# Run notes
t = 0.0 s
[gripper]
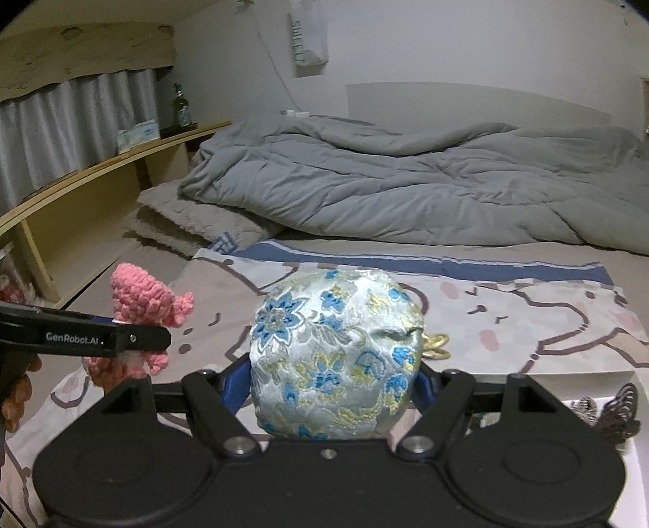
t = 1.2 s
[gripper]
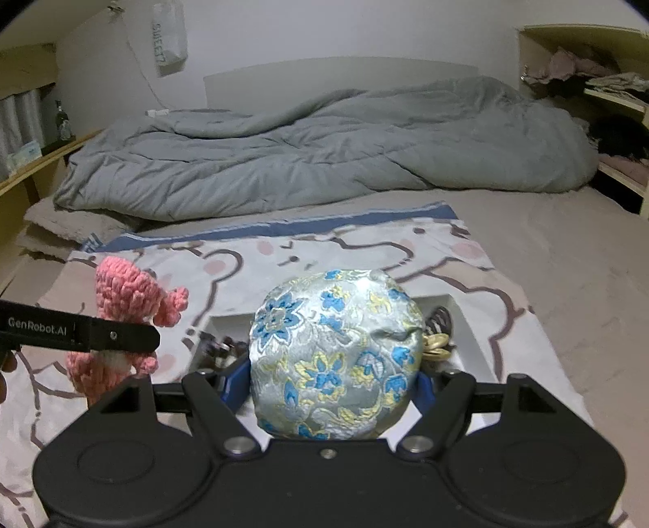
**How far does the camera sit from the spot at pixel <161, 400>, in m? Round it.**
~0.08 meters

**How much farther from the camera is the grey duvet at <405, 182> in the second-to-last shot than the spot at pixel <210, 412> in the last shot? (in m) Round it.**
0.72 meters

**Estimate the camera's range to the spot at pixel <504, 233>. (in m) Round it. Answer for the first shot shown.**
~0.65 meters

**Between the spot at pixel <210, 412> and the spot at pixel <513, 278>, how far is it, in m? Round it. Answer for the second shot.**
~0.52 meters

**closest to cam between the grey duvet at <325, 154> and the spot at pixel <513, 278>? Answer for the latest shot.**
the spot at pixel <513, 278>

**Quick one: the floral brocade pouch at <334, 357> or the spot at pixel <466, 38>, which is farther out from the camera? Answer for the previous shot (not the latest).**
the spot at pixel <466, 38>

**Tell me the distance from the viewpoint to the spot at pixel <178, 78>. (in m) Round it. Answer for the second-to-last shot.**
~1.23 meters

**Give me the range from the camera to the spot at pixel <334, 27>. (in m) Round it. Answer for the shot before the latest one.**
~0.96 meters

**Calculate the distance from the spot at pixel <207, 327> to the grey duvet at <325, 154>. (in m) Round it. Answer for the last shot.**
~0.59 meters

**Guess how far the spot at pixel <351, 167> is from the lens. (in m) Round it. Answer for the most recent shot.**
~0.77 meters

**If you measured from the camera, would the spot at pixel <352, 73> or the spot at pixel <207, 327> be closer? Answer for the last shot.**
the spot at pixel <207, 327>

